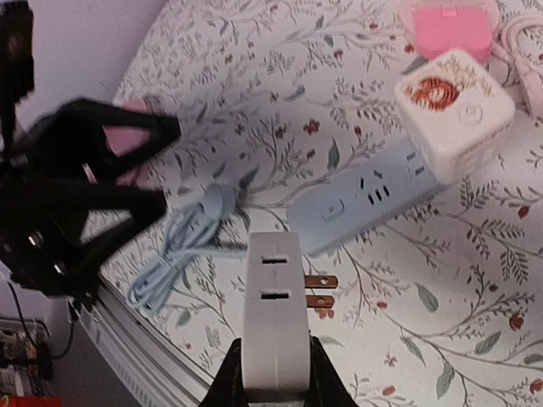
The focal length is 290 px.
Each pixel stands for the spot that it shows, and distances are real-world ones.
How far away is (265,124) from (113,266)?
327mm

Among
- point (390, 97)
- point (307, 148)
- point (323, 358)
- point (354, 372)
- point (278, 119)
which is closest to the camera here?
point (323, 358)

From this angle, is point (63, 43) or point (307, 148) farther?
point (63, 43)

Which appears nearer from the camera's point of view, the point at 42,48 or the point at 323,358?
the point at 323,358

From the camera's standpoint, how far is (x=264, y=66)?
0.336 metres

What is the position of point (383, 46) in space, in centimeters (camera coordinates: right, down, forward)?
(11.3, -15.9, 25.3)

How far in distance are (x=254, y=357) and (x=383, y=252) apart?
171mm

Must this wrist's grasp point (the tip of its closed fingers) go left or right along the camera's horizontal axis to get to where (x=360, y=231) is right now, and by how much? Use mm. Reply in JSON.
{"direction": "right", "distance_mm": 63}

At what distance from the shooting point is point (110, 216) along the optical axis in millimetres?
451

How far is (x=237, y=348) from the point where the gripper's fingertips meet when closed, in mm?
18

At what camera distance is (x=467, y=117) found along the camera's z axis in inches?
4.71

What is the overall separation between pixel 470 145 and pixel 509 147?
9.9cm

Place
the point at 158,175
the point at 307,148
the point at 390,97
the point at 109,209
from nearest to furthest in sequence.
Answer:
the point at 109,209 → the point at 390,97 → the point at 307,148 → the point at 158,175

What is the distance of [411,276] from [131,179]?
408 millimetres

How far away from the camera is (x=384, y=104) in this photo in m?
0.239

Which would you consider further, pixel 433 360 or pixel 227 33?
pixel 227 33

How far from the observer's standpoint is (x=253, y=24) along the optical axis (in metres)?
0.376

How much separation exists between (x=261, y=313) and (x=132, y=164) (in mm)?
158

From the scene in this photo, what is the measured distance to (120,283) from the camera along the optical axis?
0.386 meters

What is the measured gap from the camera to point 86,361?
0.407 meters

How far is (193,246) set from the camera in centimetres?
30.2

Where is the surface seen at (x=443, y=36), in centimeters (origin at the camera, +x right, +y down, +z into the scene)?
(13.4, -13.0, 17.4)

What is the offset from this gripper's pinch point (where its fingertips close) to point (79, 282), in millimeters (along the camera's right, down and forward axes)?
(-98, -12, 25)

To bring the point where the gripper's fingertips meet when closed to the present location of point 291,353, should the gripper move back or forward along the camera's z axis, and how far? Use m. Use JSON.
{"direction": "back", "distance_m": 0.027}

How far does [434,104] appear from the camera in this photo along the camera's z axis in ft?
0.432

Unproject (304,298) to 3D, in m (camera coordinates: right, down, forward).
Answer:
(0.009, 0.027, 0.078)

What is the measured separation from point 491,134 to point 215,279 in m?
0.270
